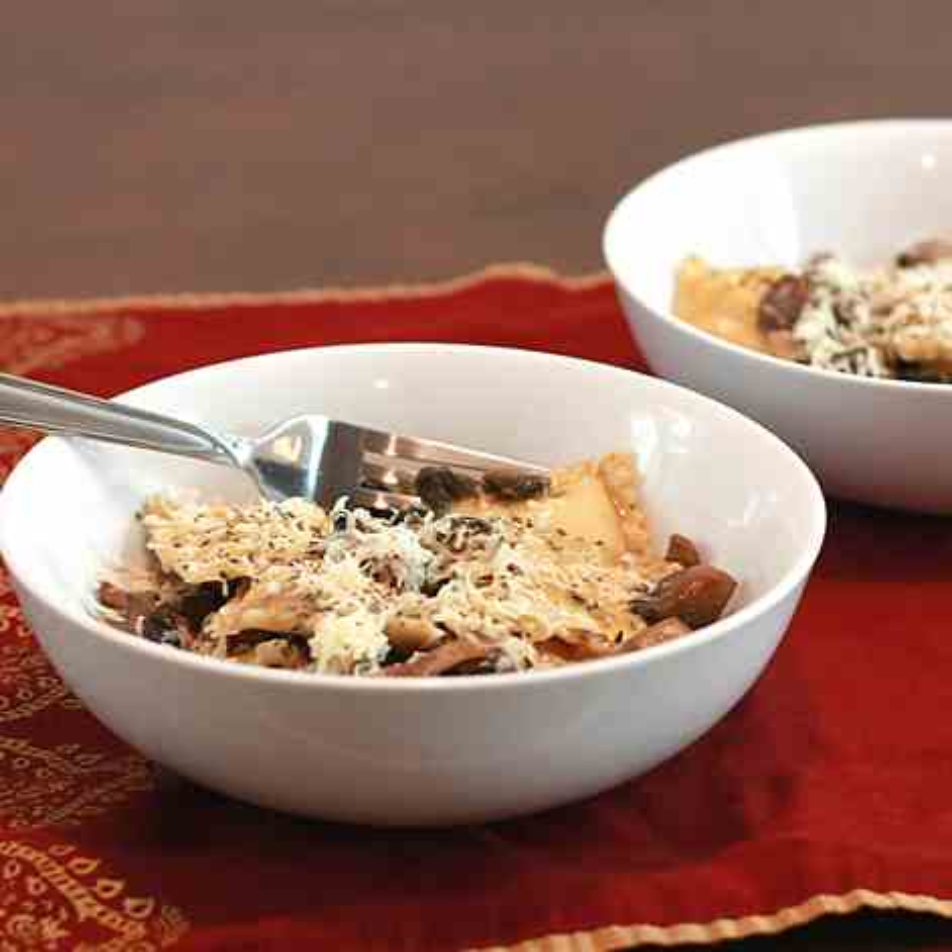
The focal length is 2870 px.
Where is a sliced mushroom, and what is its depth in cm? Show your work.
Location: (688, 597)
Edges: (633, 609), (736, 585)
Apparent size = sqrt((736 - 633)^2 + (609 - 585)^2) = 106 px
Physical size: about 2.2 cm
Distance = focal length * physical size / apparent size = 2870 * 2.2 / 106 = 59.6 cm
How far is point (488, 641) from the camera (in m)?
0.56
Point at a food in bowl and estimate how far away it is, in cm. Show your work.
Location: (421, 581)
Edges: (100, 587), (718, 568)
Apparent size = sqrt((718 - 100)^2 + (587 - 568)^2) = 618 px
Physical size: about 12.9 cm
Distance = focal length * physical size / apparent size = 2870 * 12.9 / 618 = 59.9 cm
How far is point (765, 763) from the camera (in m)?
0.59
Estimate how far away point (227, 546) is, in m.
0.60
